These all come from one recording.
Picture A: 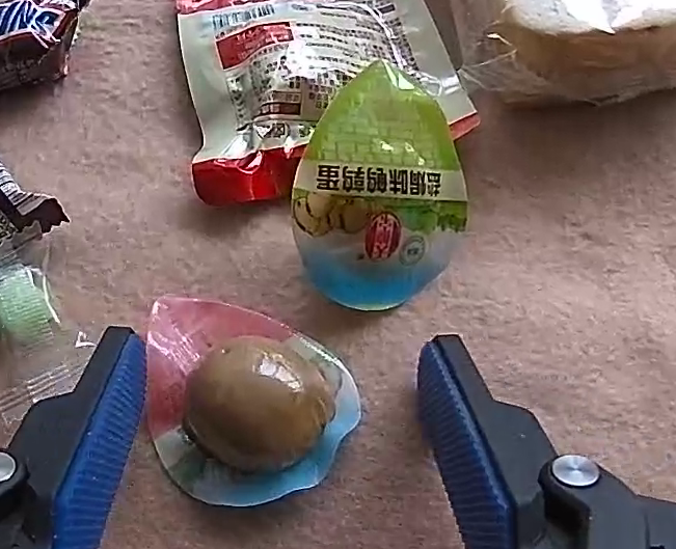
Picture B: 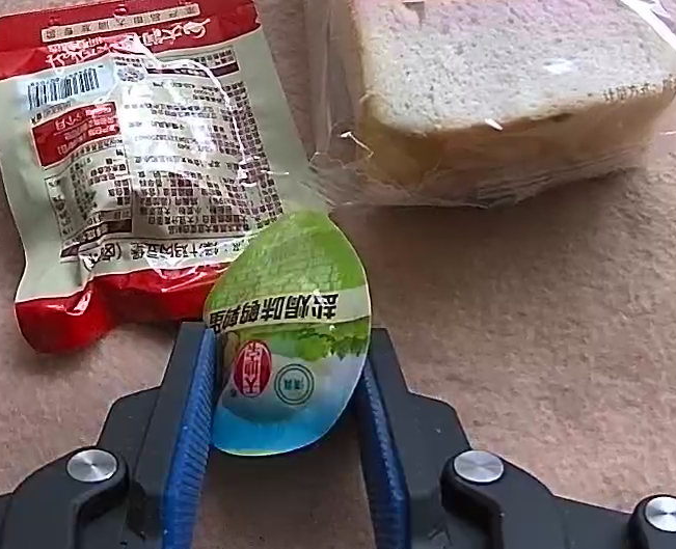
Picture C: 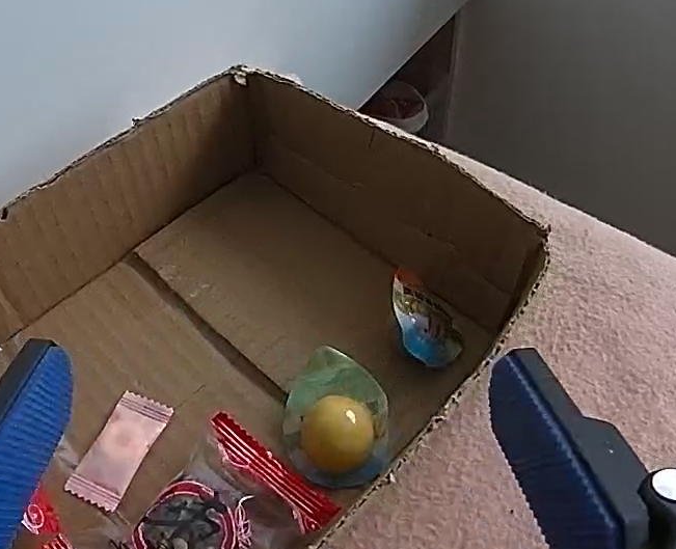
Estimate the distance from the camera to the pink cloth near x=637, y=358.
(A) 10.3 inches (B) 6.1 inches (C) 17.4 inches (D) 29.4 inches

A

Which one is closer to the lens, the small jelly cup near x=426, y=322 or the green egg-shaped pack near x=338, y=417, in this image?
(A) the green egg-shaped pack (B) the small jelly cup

A

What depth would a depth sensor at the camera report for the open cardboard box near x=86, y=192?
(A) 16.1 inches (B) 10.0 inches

B

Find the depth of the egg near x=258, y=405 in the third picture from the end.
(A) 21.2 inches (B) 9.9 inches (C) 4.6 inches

C

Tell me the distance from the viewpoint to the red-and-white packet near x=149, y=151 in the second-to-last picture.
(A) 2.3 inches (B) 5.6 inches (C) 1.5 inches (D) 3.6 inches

B

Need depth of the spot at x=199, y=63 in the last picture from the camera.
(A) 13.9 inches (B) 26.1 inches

A

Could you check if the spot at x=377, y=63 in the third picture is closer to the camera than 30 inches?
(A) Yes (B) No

A

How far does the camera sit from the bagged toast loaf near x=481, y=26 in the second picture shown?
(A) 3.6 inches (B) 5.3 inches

B

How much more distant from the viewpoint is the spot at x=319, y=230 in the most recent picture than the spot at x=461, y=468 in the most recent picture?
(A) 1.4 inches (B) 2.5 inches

B

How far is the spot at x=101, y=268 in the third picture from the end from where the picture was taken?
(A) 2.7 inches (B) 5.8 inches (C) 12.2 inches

B

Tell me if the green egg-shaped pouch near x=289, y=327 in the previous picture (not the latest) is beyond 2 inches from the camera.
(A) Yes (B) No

A

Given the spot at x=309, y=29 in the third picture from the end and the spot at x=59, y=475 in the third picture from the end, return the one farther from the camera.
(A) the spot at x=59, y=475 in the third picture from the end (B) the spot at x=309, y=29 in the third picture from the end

B

